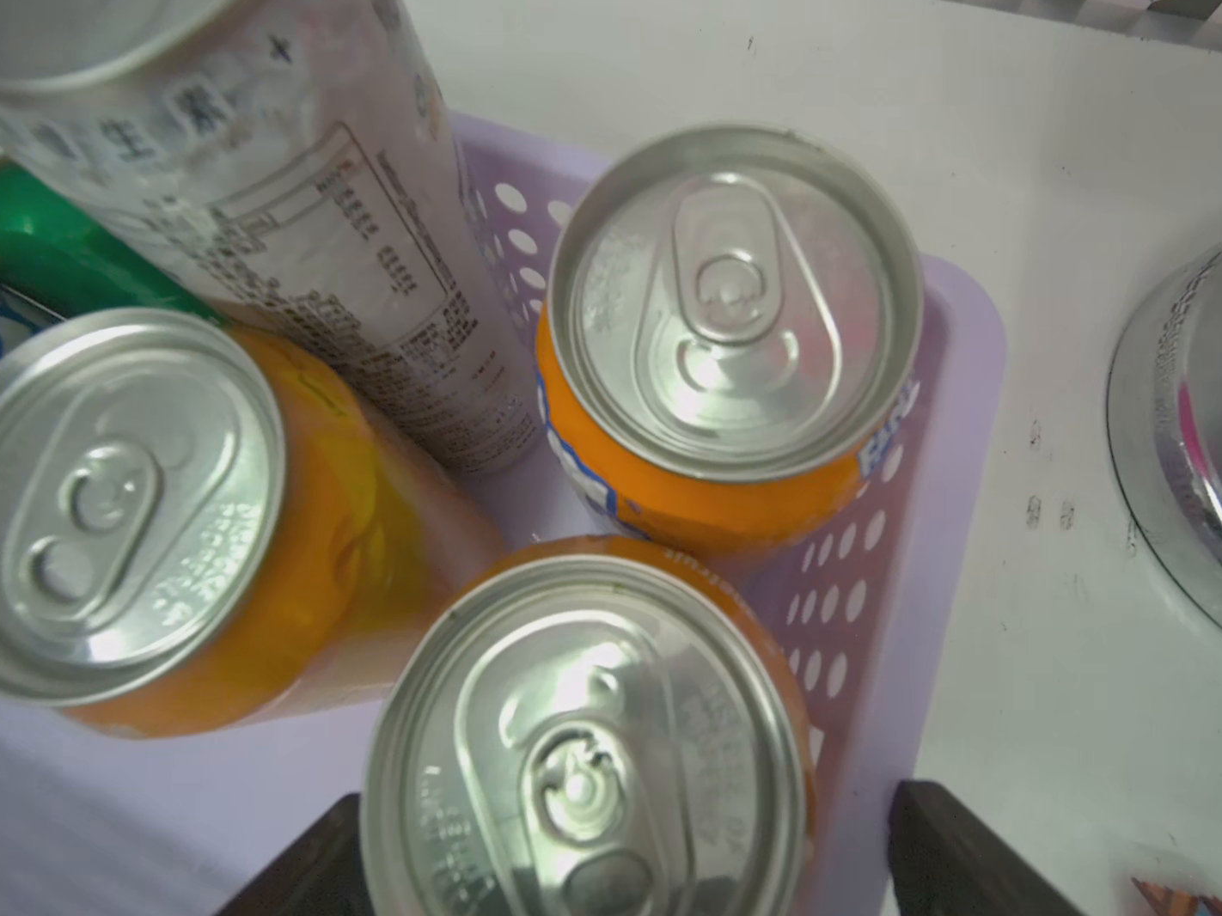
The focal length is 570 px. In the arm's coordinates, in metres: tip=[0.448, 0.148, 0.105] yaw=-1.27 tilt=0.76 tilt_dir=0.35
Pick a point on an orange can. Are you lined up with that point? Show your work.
Orange can: pixel (589, 745)
Going straight down, the gripper lands at: (628, 812)
Gap right in the picture ≈ -0.004 m
Gap up in the picture ≈ 0.013 m
Picture right, in the arm's axes = (cos(yaw), sin(yaw)) = (cos(-1.27), sin(-1.27)) = (0.296, -0.955)
Picture up, in the arm's axes = (-sin(yaw), cos(yaw)) = (0.955, 0.296)
Move = gap right × picture right + gap up × picture up = -0.004 × (0.296, -0.955) + 0.013 × (0.955, 0.296) = (0.011, 0.008) m
Goal = tip + move = (0.448, 0.148) + (0.011, 0.008) = (0.459, 0.156) m
Length of the move = √(0.011² + 0.008²) = 0.014 m
Lined up (within 0.02 m)? 0.014 < 0.02, so yes
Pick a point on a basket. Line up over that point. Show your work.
Basket: pixel (955, 367)
Going straight down, the gripper lands at: (628, 812)
Gap right in the picture ≈ 0.071 m
Gap up in the picture ≈ 0.080 m
Picture right, in the arm's axes = (cos(yaw), sin(yaw)) = (cos(-1.27), sin(-1.27)) = (0.296, -0.955)
Picture up, in the arm's axes = (-sin(yaw), cos(yaw)) = (0.955, 0.296)
Move = gap right × picture right + gap up × picture up = 0.071 × (0.296, -0.955) + 0.080 × (0.955, 0.296) = (0.097, -0.044) m
Goal = tip + move = (0.448, 0.148) + (0.097, -0.044) = (0.545, 0.104) m
Length of the move = √(0.097² + (-0.044)²) = 0.107 m
Lined up already (within 0.02 m)? 0.107 ≥ 0.02, so no
